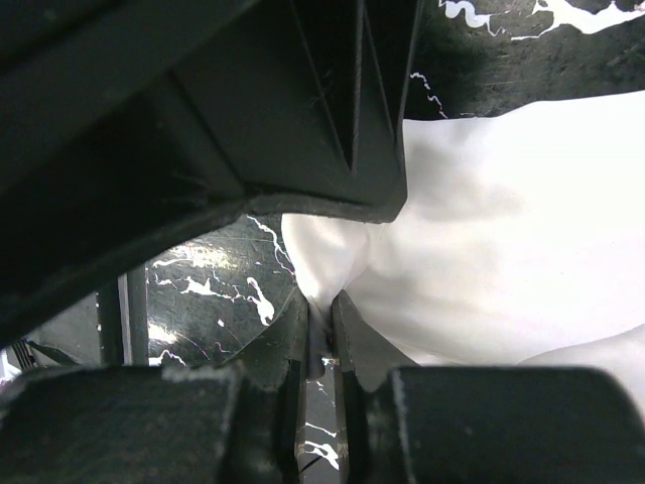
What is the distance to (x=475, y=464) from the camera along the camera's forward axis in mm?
29

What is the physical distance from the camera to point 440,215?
0.131m

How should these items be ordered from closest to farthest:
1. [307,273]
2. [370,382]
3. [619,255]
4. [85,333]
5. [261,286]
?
[370,382], [619,255], [307,273], [261,286], [85,333]

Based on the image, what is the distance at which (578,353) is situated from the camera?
121mm

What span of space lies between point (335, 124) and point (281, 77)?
0.019 meters

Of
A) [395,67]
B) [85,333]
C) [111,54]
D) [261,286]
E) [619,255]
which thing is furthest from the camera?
[85,333]

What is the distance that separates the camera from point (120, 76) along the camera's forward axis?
3.3 centimetres

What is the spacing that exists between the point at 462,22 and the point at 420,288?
0.084m

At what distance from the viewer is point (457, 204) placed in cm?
12.8

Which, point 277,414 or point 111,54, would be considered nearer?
point 111,54

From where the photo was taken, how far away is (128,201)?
0.141 ft

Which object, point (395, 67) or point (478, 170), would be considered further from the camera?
point (478, 170)

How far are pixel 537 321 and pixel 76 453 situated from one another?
0.422 ft

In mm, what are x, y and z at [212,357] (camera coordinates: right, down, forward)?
(-58, 57, 201)

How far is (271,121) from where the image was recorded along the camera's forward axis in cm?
6.5

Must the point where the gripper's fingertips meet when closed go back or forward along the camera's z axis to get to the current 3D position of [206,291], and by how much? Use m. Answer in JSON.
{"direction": "forward", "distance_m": 0.043}

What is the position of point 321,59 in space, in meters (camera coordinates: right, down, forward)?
(-0.001, -0.033, 0.070)

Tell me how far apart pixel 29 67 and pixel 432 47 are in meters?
0.116

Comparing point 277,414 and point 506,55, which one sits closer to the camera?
point 277,414

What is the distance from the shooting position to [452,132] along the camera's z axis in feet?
0.403

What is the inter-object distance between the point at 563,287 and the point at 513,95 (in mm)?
59

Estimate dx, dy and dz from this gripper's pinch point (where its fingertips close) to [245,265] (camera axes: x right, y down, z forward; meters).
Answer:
(-0.034, -0.011, 0.026)

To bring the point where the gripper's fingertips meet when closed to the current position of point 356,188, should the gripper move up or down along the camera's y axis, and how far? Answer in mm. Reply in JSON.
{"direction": "up", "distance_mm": 33}

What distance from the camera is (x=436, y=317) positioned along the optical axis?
138 mm

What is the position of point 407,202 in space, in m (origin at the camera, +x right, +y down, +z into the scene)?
(0.028, -0.015, 0.135)

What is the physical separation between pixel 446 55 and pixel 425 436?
11.5cm

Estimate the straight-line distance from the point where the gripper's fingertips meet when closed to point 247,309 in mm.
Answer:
48
